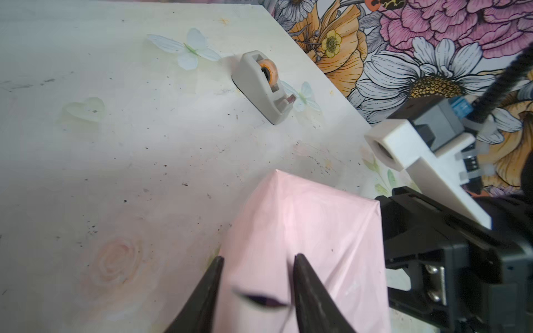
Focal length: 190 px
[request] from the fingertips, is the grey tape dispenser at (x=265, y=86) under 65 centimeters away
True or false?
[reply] true
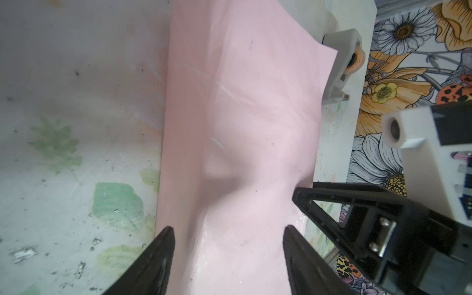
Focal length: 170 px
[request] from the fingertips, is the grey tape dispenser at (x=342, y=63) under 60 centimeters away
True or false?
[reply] true
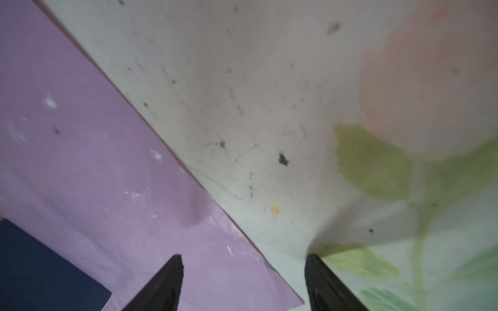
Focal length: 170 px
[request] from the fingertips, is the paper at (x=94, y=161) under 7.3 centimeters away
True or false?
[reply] false
